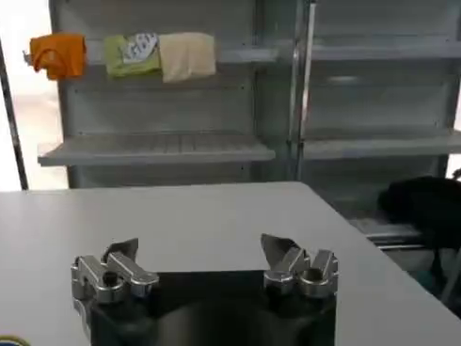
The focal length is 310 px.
the cloth at (187, 51) physical width (cm) = 19
the fabric at (131, 52) width (cm) = 18
distance from camera to the cloth at (187, 51) (cm) = 108
the fabric at (131, 52) observed depth (cm) = 108
